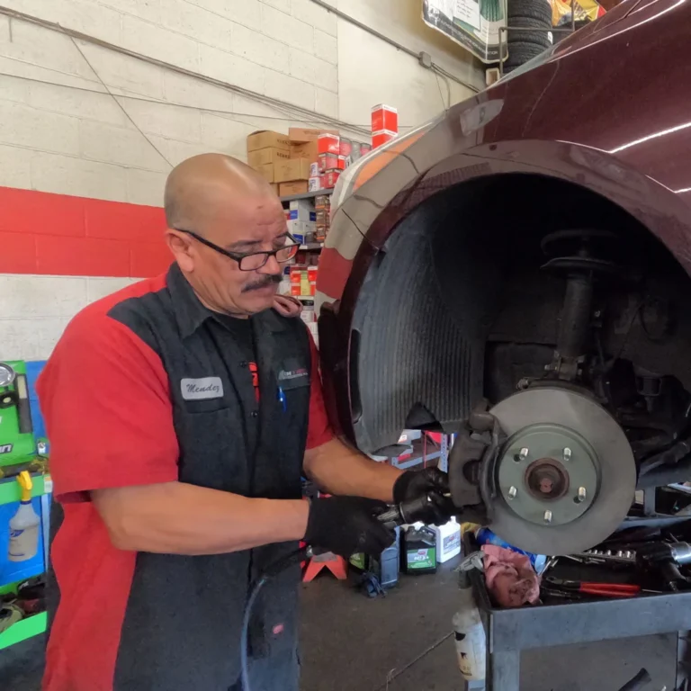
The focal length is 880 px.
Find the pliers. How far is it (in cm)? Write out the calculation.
Position in the image: (595, 587)
Edge pixels: (544, 581), (640, 592)
Size in pixels = sqrt((640 - 544)^2 + (592 - 581)^2) = 97 px
True size ≈ 18.4 cm
Distance = focal length * true size / size in pixels = 880 * 18.4 / 97 = 166.9 cm
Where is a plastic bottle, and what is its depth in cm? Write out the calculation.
Position in the image: (470, 634)
Edge pixels: (463, 571), (474, 680)
Size in pixels = sqrt((474 - 463)^2 + (680 - 571)^2) = 110 px
True size ≈ 22.9 cm
Distance = focal length * true size / size in pixels = 880 * 22.9 / 110 = 183.2 cm
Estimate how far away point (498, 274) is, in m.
1.638
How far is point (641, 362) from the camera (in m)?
1.451
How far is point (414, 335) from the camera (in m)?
1.577
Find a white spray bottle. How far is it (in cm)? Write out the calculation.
Position in the image: (24, 524)
Edge pixels: (22, 560), (26, 471)
Size in pixels = sqrt((26 - 22)^2 + (560 - 471)^2) = 89 px
True size ≈ 25.1 cm
Distance = focal length * true size / size in pixels = 880 * 25.1 / 89 = 248.2 cm
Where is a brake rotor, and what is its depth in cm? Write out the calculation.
Position in the image: (560, 471)
Edge pixels: (556, 387), (563, 552)
Size in pixels = sqrt((563 - 556)^2 + (552 - 387)^2) = 165 px
True size ≈ 25.2 cm
Distance = focal length * true size / size in pixels = 880 * 25.2 / 165 = 134.4 cm
